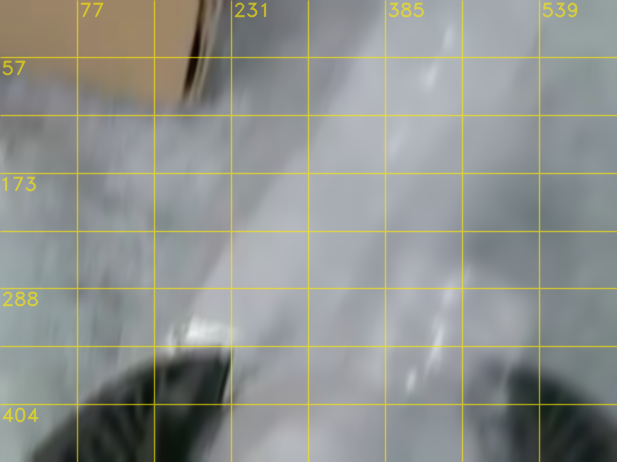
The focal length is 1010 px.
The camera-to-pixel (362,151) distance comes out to nineteen centimetres.
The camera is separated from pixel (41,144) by nineteen centimetres.
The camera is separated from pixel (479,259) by nineteen centimetres.
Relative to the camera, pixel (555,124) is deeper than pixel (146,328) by three centimetres.
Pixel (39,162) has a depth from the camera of nineteen centimetres.
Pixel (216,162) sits nineteen centimetres from the camera.
